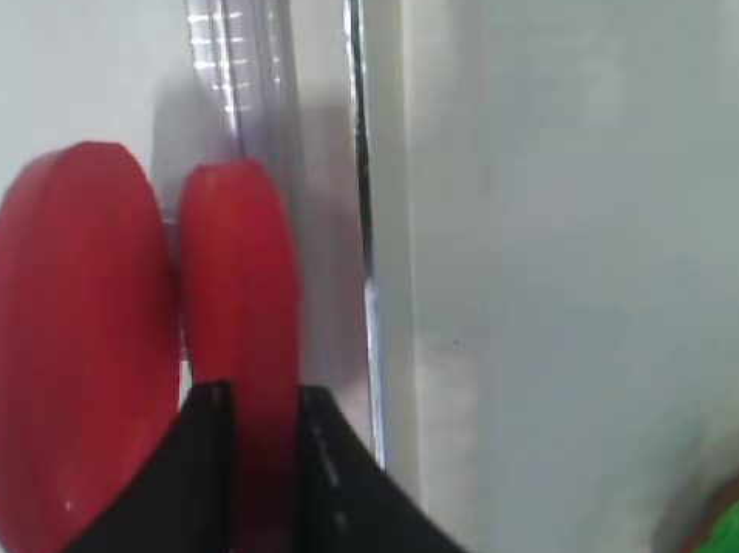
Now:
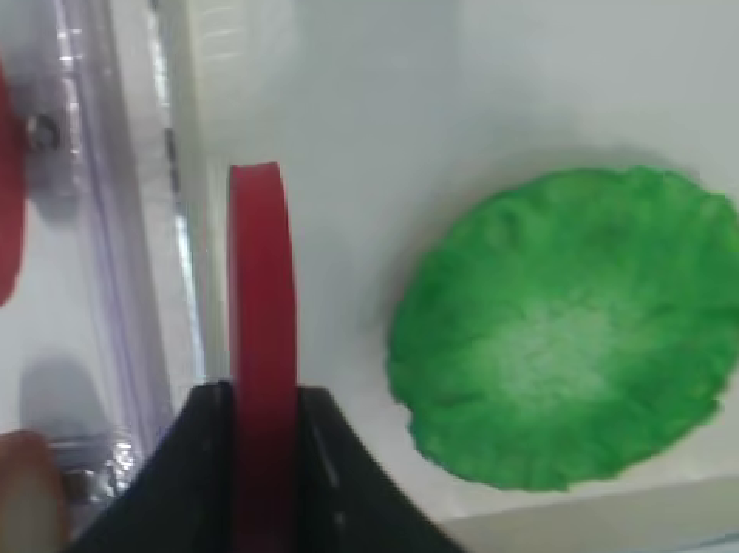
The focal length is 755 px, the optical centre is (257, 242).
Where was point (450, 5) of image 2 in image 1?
out of view
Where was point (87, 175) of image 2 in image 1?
hidden
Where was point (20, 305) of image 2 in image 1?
hidden
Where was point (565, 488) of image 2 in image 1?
out of view
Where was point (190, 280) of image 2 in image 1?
hidden
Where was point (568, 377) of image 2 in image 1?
out of view
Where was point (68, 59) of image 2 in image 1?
hidden
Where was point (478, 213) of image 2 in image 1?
out of view
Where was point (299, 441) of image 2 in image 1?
on the gripper
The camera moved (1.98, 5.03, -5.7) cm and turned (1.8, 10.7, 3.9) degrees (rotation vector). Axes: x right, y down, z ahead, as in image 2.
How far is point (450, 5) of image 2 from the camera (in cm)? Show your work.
In image 1: out of view, so can't triangulate
Estimated depth ≈ 22.8 cm
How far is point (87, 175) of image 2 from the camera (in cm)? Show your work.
In image 1: hidden, so can't triangulate
Estimated depth ≈ 24.0 cm
